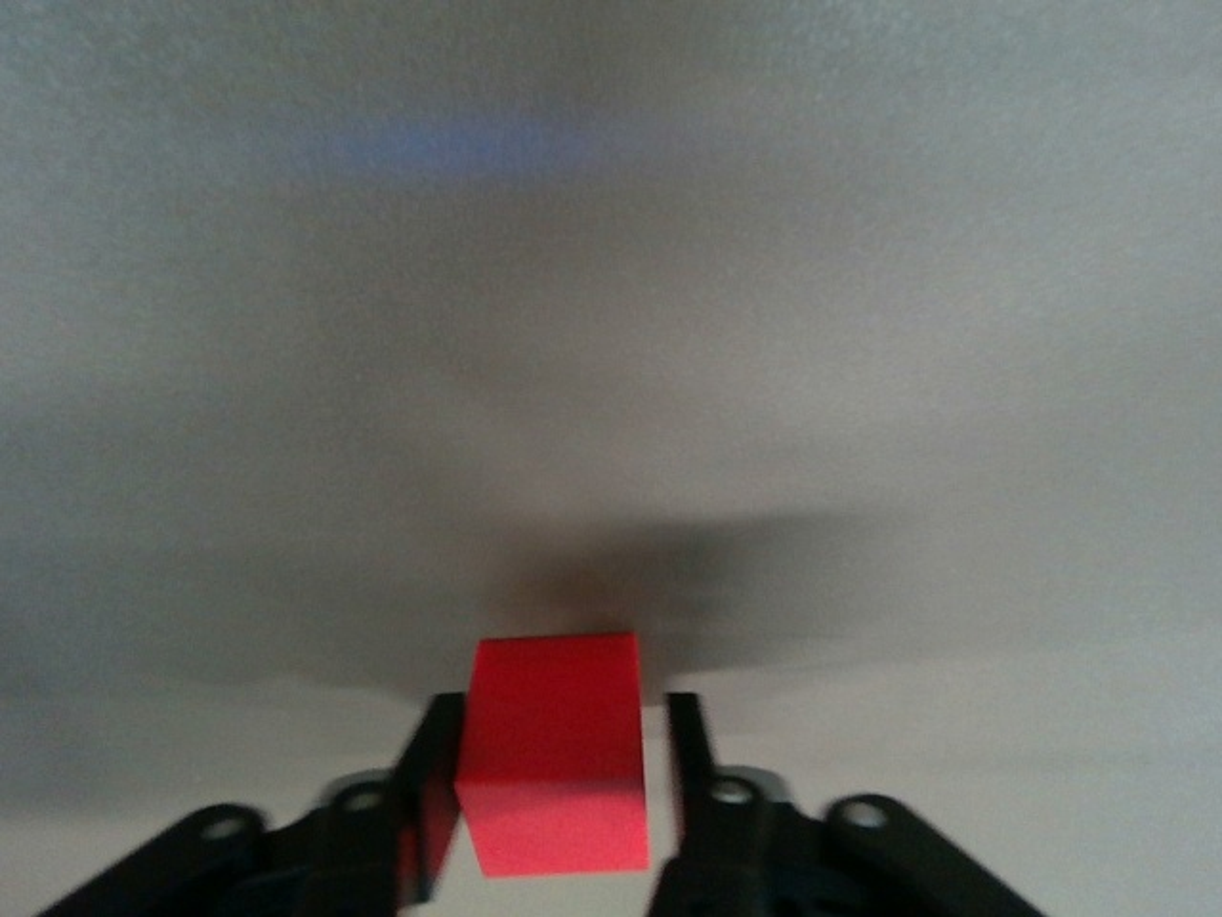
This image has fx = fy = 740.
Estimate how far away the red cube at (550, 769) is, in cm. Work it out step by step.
Real size: about 4.7 cm
Edge pixels: (544, 636), (555, 874)
Size in pixels = sqrt((555 - 544)^2 + (874 - 636)^2) = 238 px
Depth = focal length * real size / size in pixels = 740 * 4.7 / 238 = 14.6 cm
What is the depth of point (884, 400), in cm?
12.8
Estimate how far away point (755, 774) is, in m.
0.123
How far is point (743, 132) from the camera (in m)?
0.103
